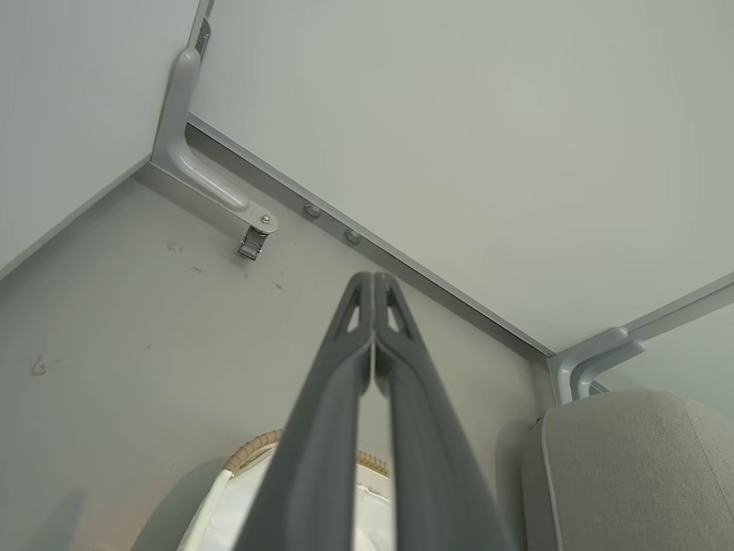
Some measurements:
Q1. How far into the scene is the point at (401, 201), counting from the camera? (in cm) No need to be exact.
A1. Roughly 67 centimetres

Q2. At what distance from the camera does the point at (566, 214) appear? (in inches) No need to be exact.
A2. Roughly 25 inches

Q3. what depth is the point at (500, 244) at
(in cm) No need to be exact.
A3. Roughly 70 centimetres

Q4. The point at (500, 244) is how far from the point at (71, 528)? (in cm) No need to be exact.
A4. Roughly 72 centimetres

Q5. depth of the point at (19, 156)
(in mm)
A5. Roughly 286 millimetres

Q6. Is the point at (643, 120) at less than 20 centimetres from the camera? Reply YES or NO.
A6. NO

